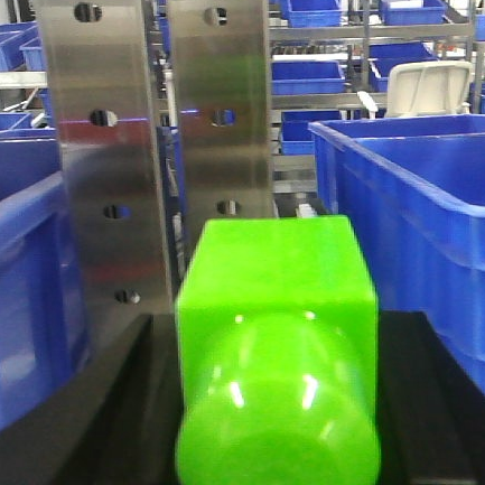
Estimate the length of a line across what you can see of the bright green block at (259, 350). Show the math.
Physical size ≈ 3.2 cm
Edge pixels: (179, 350), (376, 350)
Apparent size = 376 − 179 = 197 px
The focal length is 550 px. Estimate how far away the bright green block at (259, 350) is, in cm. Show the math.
Depth = focal length × physical size ÷ apparent size = 550 × 3.2 ÷ 197 = 8.9 cm
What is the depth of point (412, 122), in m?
1.07
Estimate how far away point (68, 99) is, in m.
0.26
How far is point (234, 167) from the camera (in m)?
0.27
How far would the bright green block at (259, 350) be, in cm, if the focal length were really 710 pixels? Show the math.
Depth = focal length × physical size ÷ apparent size = 710 × 3.2 ÷ 197 = 11.5 cm
